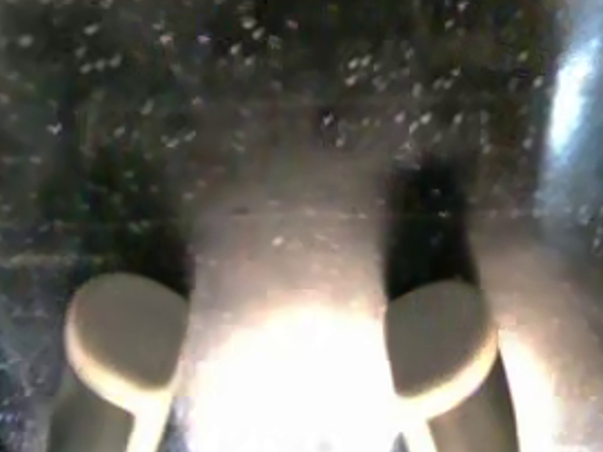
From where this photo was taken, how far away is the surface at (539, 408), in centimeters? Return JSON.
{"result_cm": 9.3}
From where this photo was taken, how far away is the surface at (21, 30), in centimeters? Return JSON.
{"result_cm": 6.6}
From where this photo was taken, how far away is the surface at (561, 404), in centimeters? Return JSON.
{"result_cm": 9.2}
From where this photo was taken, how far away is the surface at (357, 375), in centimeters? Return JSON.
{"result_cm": 9.0}
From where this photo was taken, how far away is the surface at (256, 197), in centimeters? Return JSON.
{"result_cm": 7.6}
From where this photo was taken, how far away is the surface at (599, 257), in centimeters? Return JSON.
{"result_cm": 8.0}
